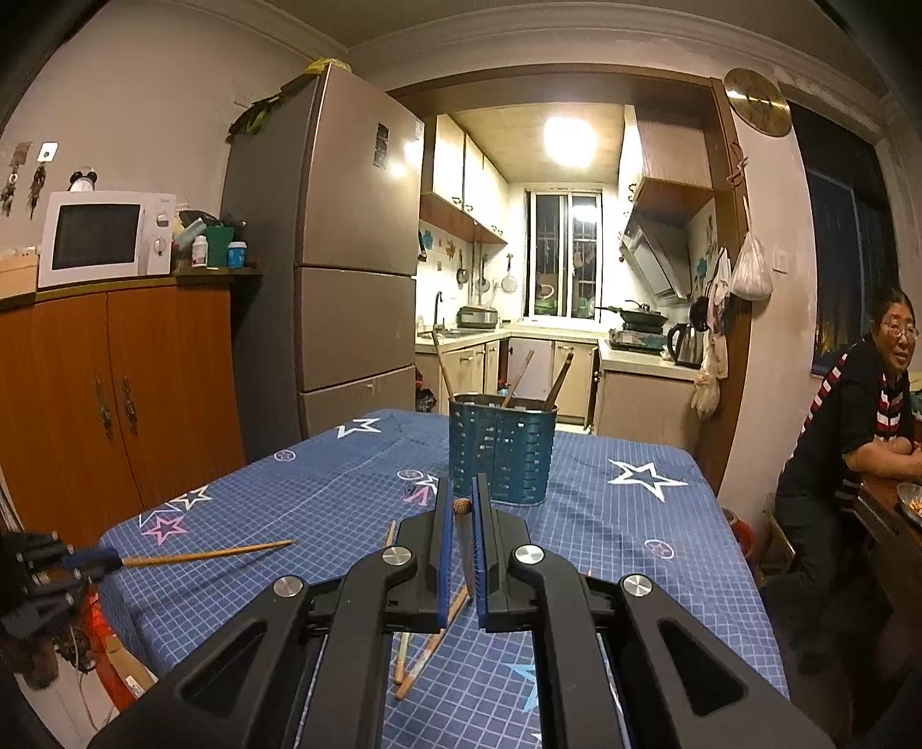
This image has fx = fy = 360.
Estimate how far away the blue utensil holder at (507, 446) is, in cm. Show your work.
Physical size ≈ 14.3 cm
Edge pixels: (449, 445), (551, 454)
Size in pixels = √((551 - 449)² + (454 - 445)²) = 102 px
Depth = focal length · physical size / size in pixels = 360 · 14.3 / 102 = 50.5 cm
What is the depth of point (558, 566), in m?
0.075
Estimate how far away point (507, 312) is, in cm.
349.4
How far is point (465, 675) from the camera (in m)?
0.211
